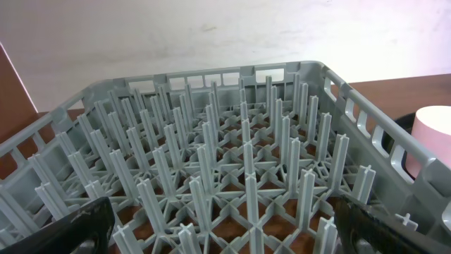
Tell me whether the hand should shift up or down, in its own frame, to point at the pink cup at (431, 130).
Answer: down
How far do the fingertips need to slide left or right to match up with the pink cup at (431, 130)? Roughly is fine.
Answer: 23 centimetres right
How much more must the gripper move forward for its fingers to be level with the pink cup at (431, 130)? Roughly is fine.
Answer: 16 centimetres
